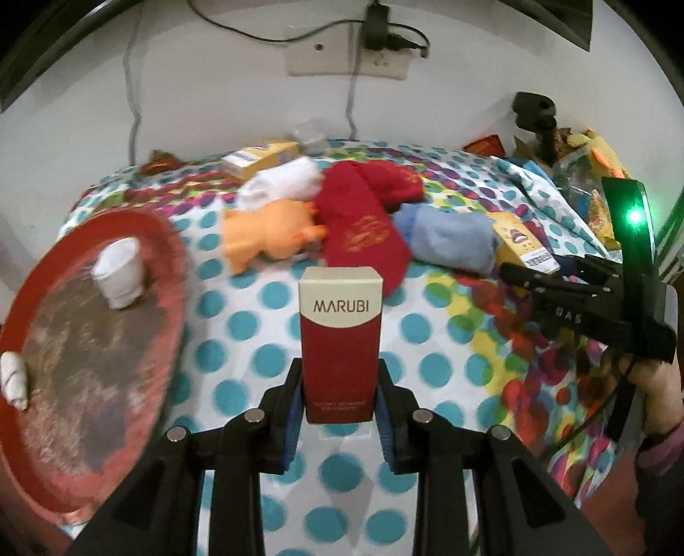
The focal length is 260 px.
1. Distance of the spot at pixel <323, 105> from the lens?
roughly 311 mm
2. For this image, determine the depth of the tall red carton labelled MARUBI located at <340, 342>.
roughly 92 mm
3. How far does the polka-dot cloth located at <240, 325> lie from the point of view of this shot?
roughly 176 mm
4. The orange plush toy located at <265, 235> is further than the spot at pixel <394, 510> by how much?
roughly 73 mm
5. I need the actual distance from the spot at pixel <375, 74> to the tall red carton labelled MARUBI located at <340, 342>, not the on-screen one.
roughly 377 mm
